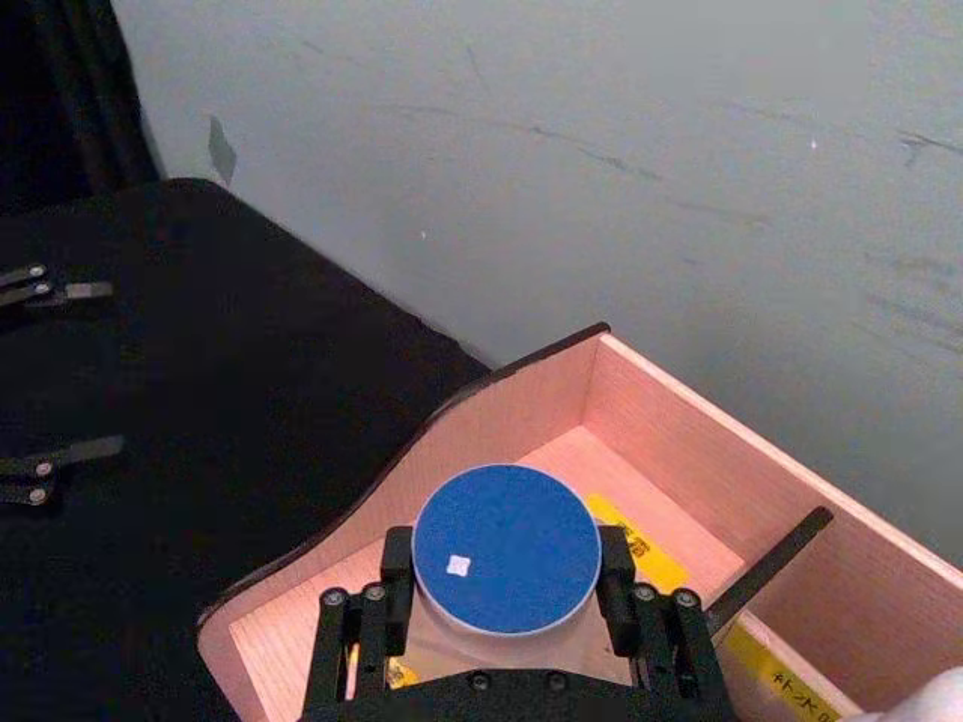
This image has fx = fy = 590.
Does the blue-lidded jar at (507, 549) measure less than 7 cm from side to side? yes
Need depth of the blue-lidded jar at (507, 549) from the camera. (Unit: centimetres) 14.4 cm
